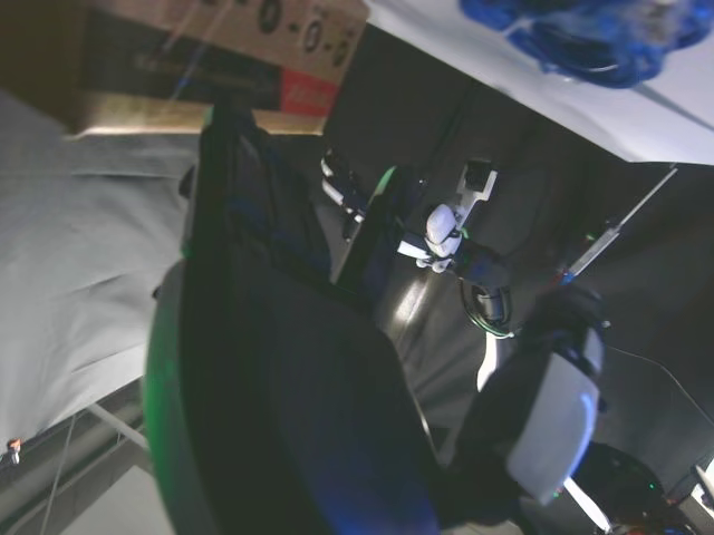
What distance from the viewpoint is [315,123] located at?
1.204 ft
